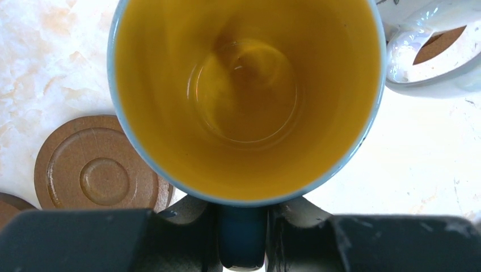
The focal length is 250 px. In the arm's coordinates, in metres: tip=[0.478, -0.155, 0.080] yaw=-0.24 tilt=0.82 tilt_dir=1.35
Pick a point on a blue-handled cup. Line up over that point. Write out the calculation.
Blue-handled cup: pixel (246, 77)
Going straight down, the gripper lands at: (244, 167)
Error right in the picture ≈ 0.002 m
Error up in the picture ≈ 0.052 m
Picture right, in the arm's axes = (cos(yaw), sin(yaw)) = (cos(-0.24), sin(-0.24)) = (0.971, -0.238)
Picture up, in the arm's axes = (-sin(yaw), cos(yaw)) = (0.238, 0.971)
Move = error right × picture right + error up × picture up = 0.002 × (0.971, -0.238) + 0.052 × (0.238, 0.971) = (0.014, 0.050) m
Goal = tip + move = (0.478, -0.155) + (0.014, 0.050) = (0.492, -0.105) m
Length of the move = √(0.014² + 0.050²) = 0.052 m
Lined up already (within 0.02 m)? 0.052 ≥ 0.02, so no
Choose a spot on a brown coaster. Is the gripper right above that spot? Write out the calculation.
Brown coaster: pixel (92, 175)
Going straight down, the gripper lands at: (244, 167)
Error right in the picture ≈ -0.125 m
Error up in the picture ≈ -0.015 m
Picture right, in the arm's axes = (cos(yaw), sin(yaw)) = (cos(-0.24), sin(-0.24)) = (0.971, -0.238)
Picture up, in the arm's axes = (-sin(yaw), cos(yaw)) = (0.238, 0.971)
Move = error right × picture right + error up × picture up = -0.125 × (0.971, -0.238) + (-0.015) × (0.238, 0.971) = (-0.125, 0.015) m
Goal = tip + move = (0.478, -0.155) + (-0.125, 0.015) = (0.353, -0.140) m
Length of the move = √((-0.125)² + 0.015²) = 0.126 m
Lined up (within 0.02 m)? 0.126 ≥ 0.02, so no
